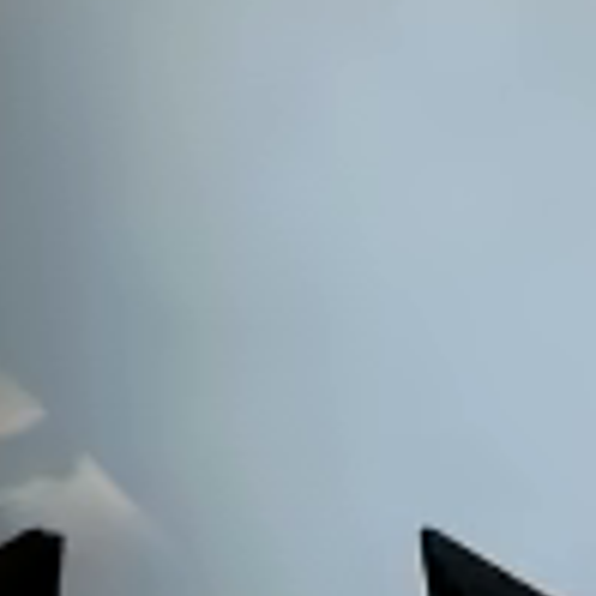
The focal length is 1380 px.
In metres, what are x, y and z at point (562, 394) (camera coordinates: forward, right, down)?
(0.359, 0.068, 0.025)

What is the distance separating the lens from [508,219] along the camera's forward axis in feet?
1.177

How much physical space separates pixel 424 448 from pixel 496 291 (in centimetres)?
4.4

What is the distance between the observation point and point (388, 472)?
1.182ft

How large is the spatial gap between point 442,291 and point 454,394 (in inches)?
1.05

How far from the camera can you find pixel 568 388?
358 mm

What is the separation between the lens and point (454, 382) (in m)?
0.360

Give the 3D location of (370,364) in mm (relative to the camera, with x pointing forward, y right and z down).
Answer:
(359, 19, 17)

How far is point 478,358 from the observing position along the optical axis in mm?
359

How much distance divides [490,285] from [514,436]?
39 mm

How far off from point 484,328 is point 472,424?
0.082ft

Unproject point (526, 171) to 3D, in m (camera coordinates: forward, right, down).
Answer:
(0.358, 0.058, -0.032)

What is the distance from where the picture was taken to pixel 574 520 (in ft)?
1.178

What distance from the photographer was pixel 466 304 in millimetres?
359

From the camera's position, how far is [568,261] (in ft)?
1.174

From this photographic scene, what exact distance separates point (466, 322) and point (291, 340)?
0.148ft

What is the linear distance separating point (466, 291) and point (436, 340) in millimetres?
14

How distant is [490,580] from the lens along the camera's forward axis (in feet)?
0.490
